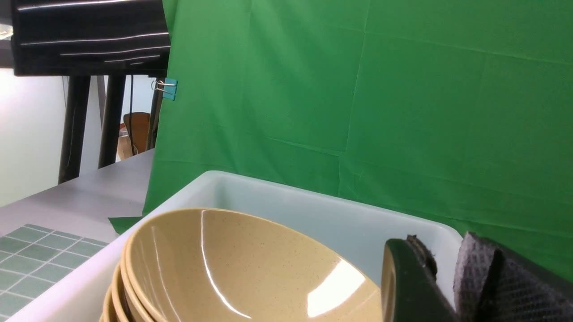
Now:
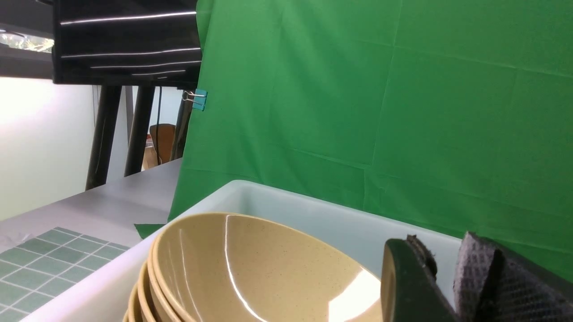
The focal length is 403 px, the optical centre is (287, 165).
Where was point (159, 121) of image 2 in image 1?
[132, 110]
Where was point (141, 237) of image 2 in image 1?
[116, 231]
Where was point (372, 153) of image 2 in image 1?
[347, 139]
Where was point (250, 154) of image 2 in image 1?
[225, 144]
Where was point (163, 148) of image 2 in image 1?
[137, 137]
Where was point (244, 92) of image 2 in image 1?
[216, 81]
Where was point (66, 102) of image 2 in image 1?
[34, 91]
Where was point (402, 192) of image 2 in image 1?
[377, 178]
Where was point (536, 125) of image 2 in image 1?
[504, 109]
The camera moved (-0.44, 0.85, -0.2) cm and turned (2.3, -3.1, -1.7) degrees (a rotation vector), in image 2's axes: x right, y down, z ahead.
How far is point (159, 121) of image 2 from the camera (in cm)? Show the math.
Same point in image 1: (132, 110)
Lens distortion: small
Corrected for the turn = (132, 110) rotated by (-2.3, 3.1, 1.7) degrees = (159, 123)
Shift in y = 123 - 121 = 2 px, too small to triangulate
Depth by eye ~ 179.9 cm
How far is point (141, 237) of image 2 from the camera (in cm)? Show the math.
Same point in image 1: (116, 231)
Lens distortion: small
Corrected for the turn = (116, 231) rotated by (-2.3, 3.1, 1.7) degrees = (138, 241)
Shift in y = 241 - 237 = 4 px, too small to triangulate
Depth by eye ~ 72.8 cm
